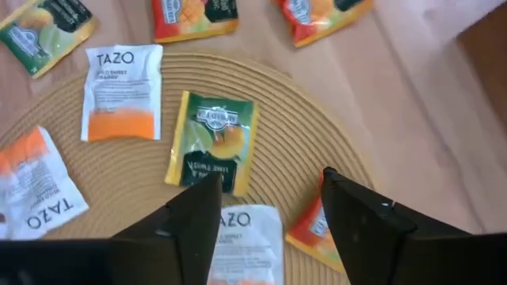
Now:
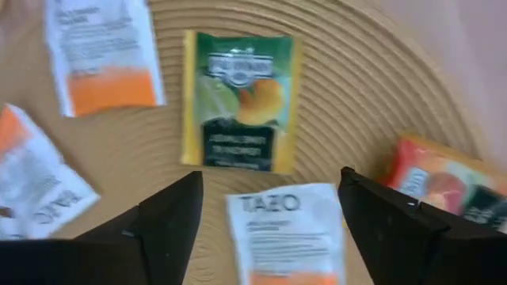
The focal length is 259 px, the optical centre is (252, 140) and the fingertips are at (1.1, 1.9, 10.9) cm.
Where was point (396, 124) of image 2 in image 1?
[320, 166]
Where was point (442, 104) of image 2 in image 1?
[348, 154]
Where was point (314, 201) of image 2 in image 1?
[261, 219]
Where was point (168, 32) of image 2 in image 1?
[170, 91]
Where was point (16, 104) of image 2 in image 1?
[44, 127]
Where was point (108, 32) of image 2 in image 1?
[130, 86]
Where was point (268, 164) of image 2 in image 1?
[229, 187]
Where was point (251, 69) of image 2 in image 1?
[224, 119]
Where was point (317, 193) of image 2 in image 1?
[264, 213]
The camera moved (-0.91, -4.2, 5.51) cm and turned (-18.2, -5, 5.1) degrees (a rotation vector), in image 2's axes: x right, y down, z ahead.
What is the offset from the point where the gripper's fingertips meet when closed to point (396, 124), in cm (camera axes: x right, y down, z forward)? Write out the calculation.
Same point in image 1: (320, 166)
Lens distortion: small
Without the rotation = (320, 166) rotated by (18.2, 5, -5.1) degrees = (345, 75)
Shift in x = 345 - 396 = -51 px
Pixels from centre = 345 - 252 = 93 px
Depth = (focal length * move right - pixels from centre * move ahead) / shift = (259 * (-0.91) - 93 * 5.51) / (-51) = (-235.69 - 512.43) / (-51) = -748.12 / (-51) = 14.7 cm
Right of the camera = (x - centre x) * depth / focal length = (396 - 252) * 14.7 / 259 = 8.2 cm
Down from the camera = (y - centre y) * depth / focal length = (124 - 140) * 14.7 / 259 = -0.9 cm
From the fingertips = (right, down, depth) - fingertips = (8.2, -0.9, 14.7) - (1.1, 1.9, 10.9) = (7.1, -2.8, 3.8) cm
Would closing now pinch that exact spot? no
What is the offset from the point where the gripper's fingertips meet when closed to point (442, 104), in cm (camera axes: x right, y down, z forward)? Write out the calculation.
Same point in image 1: (348, 154)
Lens distortion: small
Without the rotation = (348, 154) rotated by (18.2, 5, -5.1) degrees = (376, 58)
Shift in x = 376 - 442 = -66 px
Pixels from centre = 376 - 252 = 124 px
Depth = (focal length * move right - pixels from centre * move ahead) / shift = (259 * (-0.91) - 124 * 5.51) / (-66) = (-235.69 - 683.24) / (-66) = -918.93 / (-66) = 13.9 cm
Right of the camera = (x - centre x) * depth / focal length = (442 - 252) * 13.9 / 259 = 10.2 cm
Down from the camera = (y - centre y) * depth / focal length = (104 - 140) * 13.9 / 259 = -1.9 cm
From the fingertips = (right, down, depth) - fingertips = (10.2, -1.9, 13.9) - (1.1, 1.9, 10.9) = (9.1, -3.8, 3.0) cm
Would closing now pinch that exact spot? no
